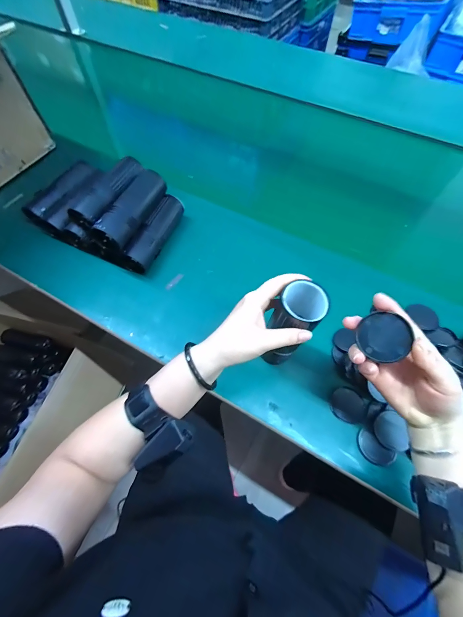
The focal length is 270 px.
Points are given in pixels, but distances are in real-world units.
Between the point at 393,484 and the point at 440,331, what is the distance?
9.88 inches

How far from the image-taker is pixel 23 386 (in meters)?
0.959

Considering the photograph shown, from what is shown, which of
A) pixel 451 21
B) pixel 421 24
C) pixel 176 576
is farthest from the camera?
pixel 451 21

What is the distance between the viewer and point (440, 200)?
181.3cm

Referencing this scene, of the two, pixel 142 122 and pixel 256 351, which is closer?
pixel 256 351

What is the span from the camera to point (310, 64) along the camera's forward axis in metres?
1.336

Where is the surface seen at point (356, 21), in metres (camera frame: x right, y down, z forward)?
(0.656, -1.505, 1.437)

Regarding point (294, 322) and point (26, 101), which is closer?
point (294, 322)

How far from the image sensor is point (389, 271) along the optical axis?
2160mm

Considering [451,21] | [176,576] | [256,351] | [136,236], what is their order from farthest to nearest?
[451,21] → [136,236] → [256,351] → [176,576]

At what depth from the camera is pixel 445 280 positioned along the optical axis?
6.247ft

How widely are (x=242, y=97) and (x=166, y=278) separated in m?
1.564

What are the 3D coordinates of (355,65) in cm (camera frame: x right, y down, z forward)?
(59.5, -116.7, 131.9)

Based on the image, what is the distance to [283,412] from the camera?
402 mm

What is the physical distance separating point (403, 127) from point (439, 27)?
43.9 centimetres

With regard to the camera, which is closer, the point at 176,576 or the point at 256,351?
the point at 176,576

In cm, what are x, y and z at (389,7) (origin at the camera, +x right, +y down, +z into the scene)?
(77.3, -147.1, 134.2)

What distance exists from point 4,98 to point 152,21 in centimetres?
97.0

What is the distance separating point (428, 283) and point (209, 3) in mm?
2145

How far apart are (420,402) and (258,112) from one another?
6.104ft

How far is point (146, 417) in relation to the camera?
0.979 feet

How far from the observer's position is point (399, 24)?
1.350 metres

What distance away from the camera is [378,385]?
30.0 cm
